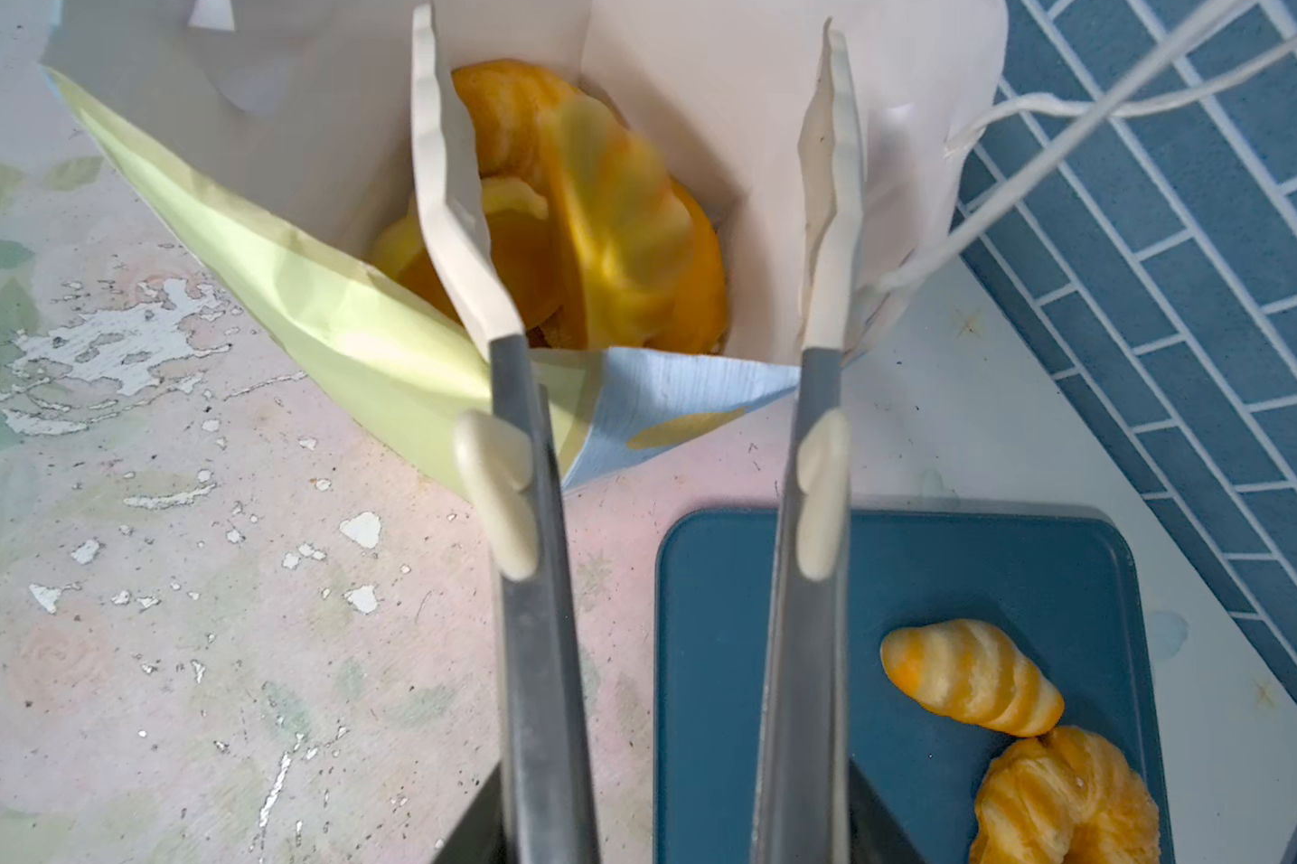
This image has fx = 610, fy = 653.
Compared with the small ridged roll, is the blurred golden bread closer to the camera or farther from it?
closer
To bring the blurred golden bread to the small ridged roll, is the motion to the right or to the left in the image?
right
